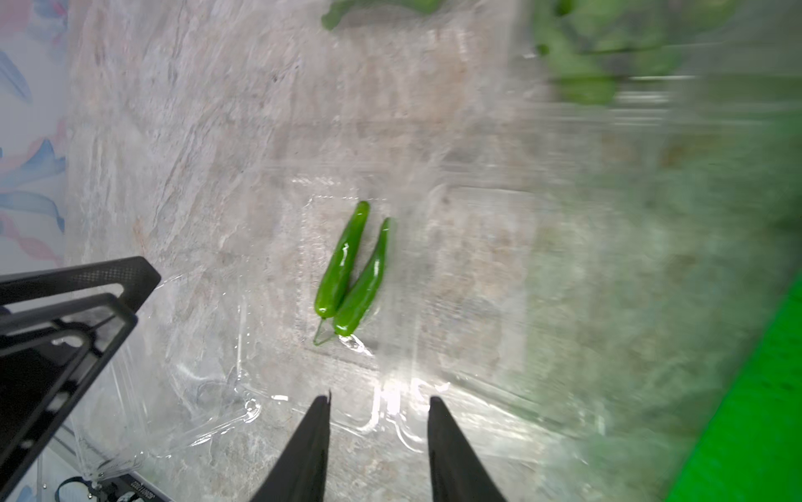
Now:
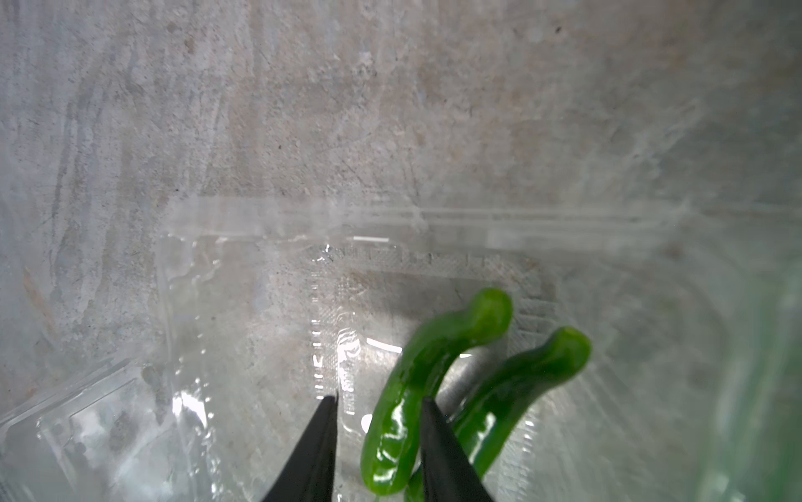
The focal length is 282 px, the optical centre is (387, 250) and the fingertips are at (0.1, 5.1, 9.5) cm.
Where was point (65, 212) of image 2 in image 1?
[174, 183]
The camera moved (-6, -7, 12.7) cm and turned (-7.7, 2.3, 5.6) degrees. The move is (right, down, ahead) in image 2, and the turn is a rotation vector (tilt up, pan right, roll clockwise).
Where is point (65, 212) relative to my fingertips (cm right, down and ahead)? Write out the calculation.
Same point in image 1: (174, 183)
Lens distortion: small
With the camera's turn undone = (174, 183) rotated by (7.7, -2.3, -5.6) degrees = (139, 162)
Shift in x = 139 - 65 = 74 px
Pixels from centre = 139 - 387 = -248 px
Depth = (focal length · move right - pixels from centre · move ahead) / shift = (282 · (-6) - (-248) · 12.7) / 74 = (-1692 - (-3149.6)) / 74 = 1457.6 / 74 = 19.7 cm
Right of the camera ≈ -22.6 cm
Down from the camera ≈ -2.5 cm
From the fingertips = (right, down, depth) - fingertips = (-22.6, -2.5, 19.7) - (0.1, 5.1, 9.5) = (-22.7, -7.6, 10.2) cm
Between the fingers? no
